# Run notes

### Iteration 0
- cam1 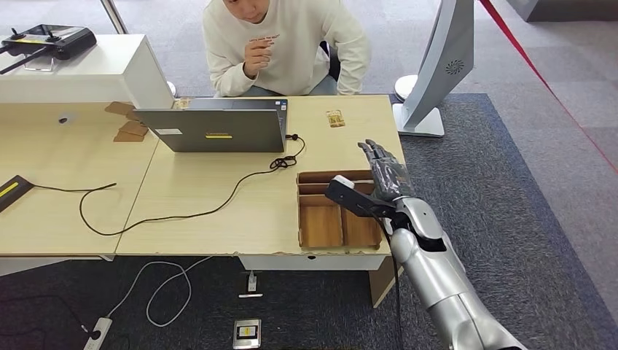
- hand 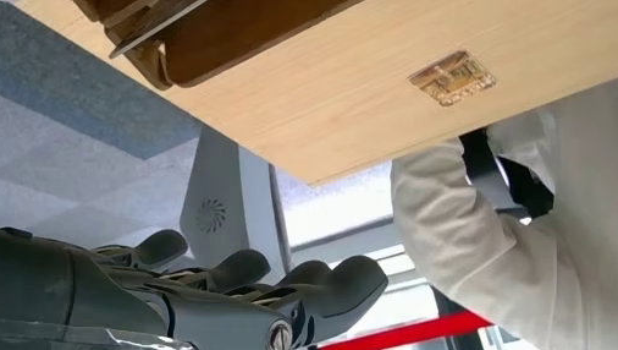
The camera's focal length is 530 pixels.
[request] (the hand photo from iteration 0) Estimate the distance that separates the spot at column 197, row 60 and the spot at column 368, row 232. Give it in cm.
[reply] about 336.7 centimeters
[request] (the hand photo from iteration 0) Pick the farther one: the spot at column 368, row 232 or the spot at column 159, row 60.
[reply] the spot at column 368, row 232

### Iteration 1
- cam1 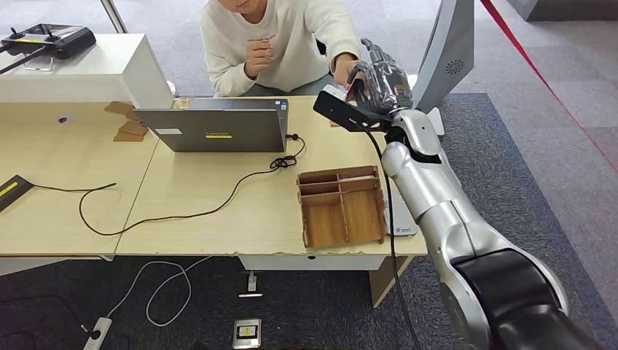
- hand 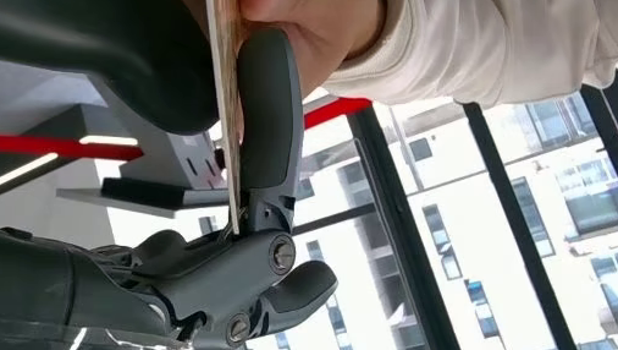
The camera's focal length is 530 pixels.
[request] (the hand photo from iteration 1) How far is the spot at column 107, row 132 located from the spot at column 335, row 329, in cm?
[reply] about 201.9 centimeters
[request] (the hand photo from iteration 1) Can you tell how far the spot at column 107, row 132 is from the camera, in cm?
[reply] about 320.8 centimeters
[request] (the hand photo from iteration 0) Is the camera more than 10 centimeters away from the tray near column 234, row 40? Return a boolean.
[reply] true
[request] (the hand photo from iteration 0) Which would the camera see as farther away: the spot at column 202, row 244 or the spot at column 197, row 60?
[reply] the spot at column 202, row 244
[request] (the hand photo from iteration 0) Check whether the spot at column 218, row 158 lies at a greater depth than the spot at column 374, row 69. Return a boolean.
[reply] true
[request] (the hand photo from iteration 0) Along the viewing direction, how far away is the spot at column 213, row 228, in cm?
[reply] about 134.8 centimeters
